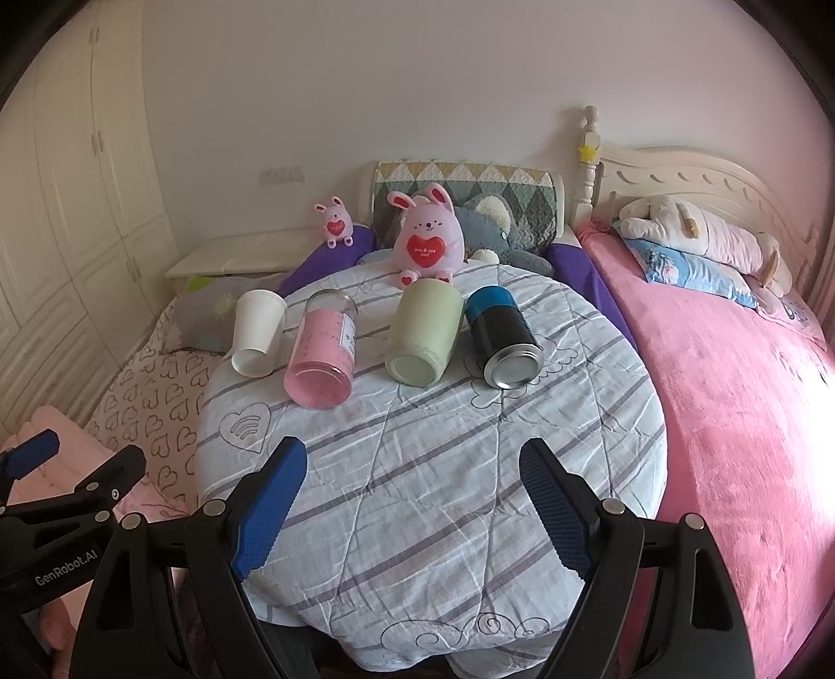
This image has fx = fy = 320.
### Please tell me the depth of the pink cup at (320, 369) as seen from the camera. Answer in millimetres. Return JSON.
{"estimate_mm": 291}

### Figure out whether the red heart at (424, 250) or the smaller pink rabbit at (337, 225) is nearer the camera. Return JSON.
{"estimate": "red heart"}

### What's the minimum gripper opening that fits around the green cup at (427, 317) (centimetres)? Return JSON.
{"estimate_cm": 6.9}

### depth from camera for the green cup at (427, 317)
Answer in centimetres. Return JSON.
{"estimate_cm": 33.2}

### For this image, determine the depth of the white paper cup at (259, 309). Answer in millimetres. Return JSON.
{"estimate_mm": 359}

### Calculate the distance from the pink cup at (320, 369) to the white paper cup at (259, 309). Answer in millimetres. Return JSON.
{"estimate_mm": 139}

